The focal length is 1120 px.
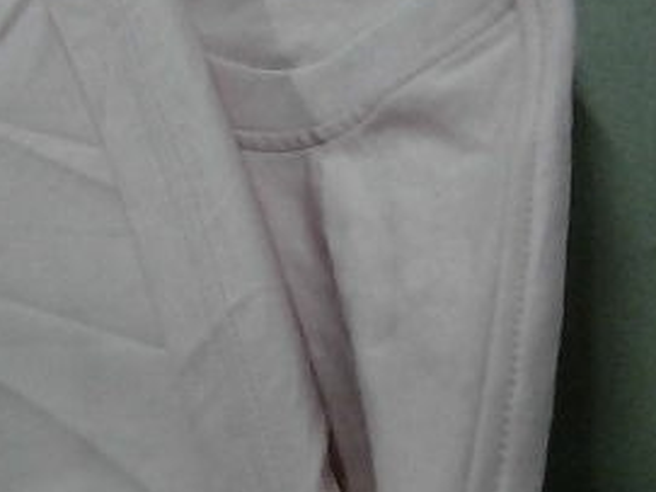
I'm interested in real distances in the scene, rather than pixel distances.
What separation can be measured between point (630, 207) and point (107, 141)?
4.85 inches

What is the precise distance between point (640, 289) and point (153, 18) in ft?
0.434

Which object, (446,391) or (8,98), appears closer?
(446,391)

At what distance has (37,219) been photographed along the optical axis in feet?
0.896

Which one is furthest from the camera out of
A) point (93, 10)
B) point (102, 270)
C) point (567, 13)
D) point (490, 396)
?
point (93, 10)

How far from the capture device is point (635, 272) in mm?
235

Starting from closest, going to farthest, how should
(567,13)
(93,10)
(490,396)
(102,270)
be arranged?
(490,396) → (567,13) → (102,270) → (93,10)

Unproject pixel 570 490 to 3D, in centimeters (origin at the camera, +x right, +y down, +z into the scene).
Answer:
(5.0, 5.0, 22.8)

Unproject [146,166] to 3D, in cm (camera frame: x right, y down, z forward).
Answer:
(-4.3, -1.9, 26.3)

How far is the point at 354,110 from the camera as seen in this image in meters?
0.251

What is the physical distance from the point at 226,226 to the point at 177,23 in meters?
0.059

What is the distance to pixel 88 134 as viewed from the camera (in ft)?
0.901

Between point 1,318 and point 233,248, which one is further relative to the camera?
point 1,318

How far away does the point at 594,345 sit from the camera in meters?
0.234

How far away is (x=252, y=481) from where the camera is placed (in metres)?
0.221

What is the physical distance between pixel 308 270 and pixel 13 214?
82 mm

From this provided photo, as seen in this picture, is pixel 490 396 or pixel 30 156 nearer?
pixel 490 396

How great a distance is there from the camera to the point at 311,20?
26.7 cm

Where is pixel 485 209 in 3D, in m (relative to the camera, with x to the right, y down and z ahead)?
(0.031, -0.007, 0.222)

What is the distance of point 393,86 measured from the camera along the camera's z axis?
0.248 metres

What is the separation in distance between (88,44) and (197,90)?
0.038 m

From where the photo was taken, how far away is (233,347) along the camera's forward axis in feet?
0.767

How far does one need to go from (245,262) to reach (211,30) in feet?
0.225
